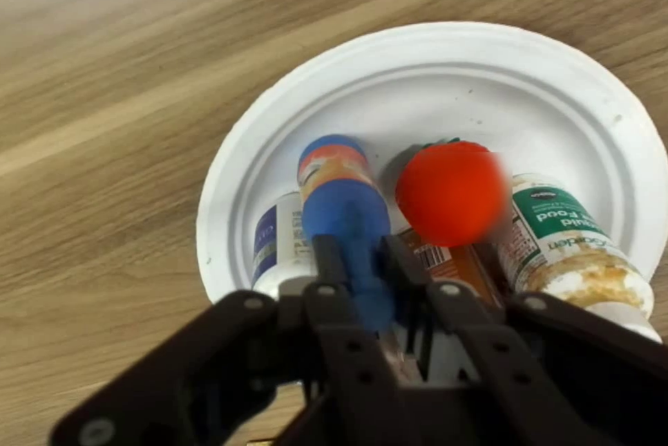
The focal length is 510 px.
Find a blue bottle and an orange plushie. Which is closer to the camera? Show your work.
Blue bottle: at (344, 205), depth ≈ 18.1 cm
Orange plushie: at (451, 191), depth ≈ 20.4 cm
Depths: 18.1 < 20.4
Closer: blue bottle
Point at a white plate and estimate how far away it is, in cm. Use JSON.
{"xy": [479, 81], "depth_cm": 21.5}
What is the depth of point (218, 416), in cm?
10.4
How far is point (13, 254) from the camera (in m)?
0.29
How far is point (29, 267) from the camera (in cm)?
29.6
